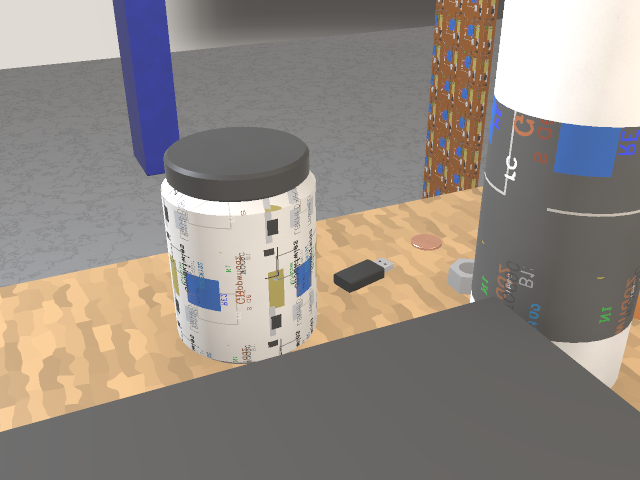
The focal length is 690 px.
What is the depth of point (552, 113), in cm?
30.5
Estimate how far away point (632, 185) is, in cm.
31.3
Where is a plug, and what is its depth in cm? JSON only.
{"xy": [362, 274], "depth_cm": 47.5}
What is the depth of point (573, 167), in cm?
31.0
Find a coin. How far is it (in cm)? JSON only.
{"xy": [426, 242], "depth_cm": 53.0}
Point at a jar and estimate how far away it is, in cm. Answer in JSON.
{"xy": [241, 242], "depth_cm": 35.8}
